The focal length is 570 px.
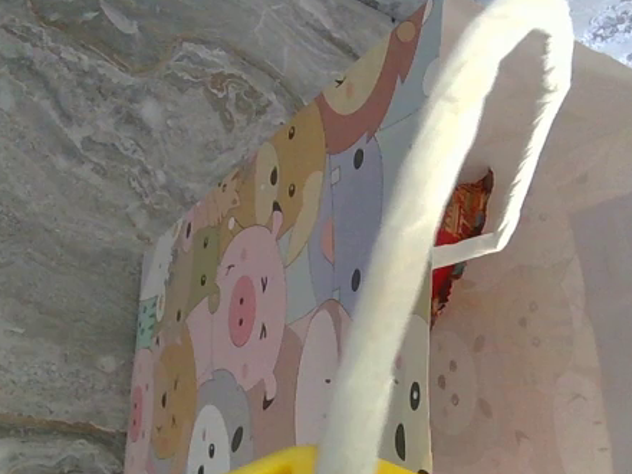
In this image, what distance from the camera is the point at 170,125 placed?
1.291 ft

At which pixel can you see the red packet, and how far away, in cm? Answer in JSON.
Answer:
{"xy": [463, 223], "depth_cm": 23.3}

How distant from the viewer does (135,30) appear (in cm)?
39.9

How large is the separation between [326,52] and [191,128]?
15.7cm

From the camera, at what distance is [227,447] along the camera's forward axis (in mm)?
190

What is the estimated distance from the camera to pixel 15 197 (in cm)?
32.6

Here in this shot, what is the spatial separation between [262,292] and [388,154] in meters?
0.073

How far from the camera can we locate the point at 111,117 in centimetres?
37.2

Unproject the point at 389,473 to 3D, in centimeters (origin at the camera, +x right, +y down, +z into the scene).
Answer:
(1.0, 3.3, 7.6)

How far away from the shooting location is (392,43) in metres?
0.150

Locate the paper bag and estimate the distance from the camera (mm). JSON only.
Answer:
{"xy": [269, 335], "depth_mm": 178}

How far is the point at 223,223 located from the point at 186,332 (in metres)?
0.055

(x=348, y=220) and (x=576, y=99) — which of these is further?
(x=576, y=99)

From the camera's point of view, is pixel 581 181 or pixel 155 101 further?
pixel 155 101

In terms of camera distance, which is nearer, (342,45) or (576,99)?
(576,99)

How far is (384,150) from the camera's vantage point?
5.56 inches

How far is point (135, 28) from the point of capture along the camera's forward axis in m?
0.400

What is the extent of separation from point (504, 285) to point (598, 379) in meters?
0.055

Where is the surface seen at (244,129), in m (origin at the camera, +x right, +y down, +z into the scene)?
(-0.054, -0.080, 0.426)

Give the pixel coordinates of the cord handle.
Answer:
(412, 263)
